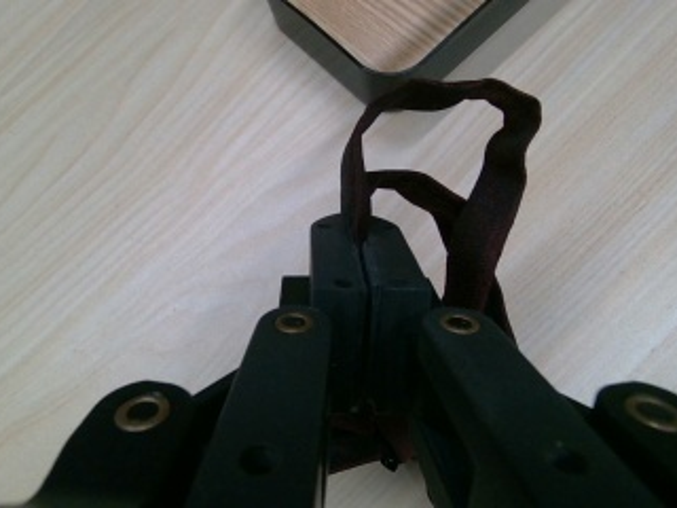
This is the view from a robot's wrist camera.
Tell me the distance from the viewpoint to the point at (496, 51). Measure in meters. 0.217 m
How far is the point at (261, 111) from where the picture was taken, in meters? 0.225 m
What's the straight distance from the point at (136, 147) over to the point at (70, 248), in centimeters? 6.0 cm
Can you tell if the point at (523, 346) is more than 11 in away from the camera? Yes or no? no
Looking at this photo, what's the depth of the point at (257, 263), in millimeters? 206 mm
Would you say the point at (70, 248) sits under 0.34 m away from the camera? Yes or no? yes
